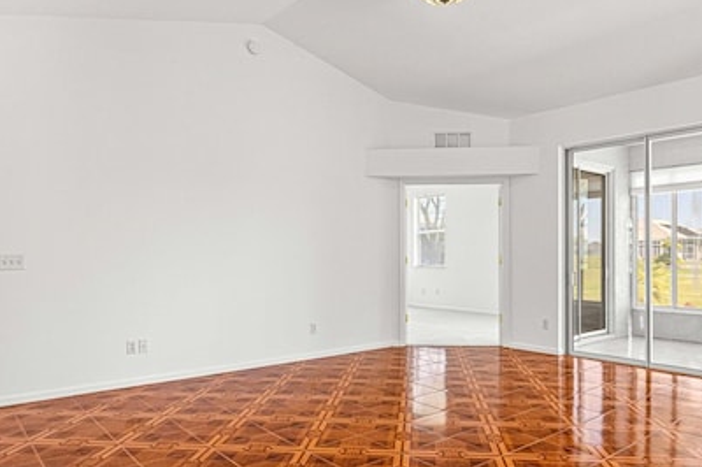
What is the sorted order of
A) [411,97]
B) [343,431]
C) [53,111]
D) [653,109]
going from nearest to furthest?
1. [343,431]
2. [53,111]
3. [653,109]
4. [411,97]

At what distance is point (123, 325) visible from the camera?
529cm

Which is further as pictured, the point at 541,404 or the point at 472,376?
the point at 472,376

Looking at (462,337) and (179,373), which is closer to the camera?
(179,373)

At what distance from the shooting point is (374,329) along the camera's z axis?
7.05 meters

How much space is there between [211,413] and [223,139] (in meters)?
2.80

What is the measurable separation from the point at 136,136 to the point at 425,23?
2.89m

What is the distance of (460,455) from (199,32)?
461 centimetres

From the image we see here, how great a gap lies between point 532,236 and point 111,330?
4.88 metres

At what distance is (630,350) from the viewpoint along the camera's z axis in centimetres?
632

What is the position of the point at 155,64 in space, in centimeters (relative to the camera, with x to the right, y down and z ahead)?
(-184, -159, 551)

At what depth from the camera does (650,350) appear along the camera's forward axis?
19.7 ft

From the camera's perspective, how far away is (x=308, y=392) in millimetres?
5001

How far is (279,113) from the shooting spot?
631 centimetres

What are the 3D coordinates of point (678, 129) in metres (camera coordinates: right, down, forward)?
(3.43, -1.09, 5.80)

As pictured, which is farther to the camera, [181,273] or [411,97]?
[411,97]

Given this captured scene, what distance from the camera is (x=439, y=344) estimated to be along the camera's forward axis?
7.37 m

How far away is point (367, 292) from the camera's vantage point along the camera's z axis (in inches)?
275

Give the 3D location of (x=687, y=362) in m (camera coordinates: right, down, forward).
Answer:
(3.57, 1.37, 5.79)

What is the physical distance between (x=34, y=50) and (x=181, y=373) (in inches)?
123

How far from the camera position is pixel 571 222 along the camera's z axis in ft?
22.6

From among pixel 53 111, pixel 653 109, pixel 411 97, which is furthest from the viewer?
pixel 411 97

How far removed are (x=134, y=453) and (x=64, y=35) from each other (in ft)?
11.9
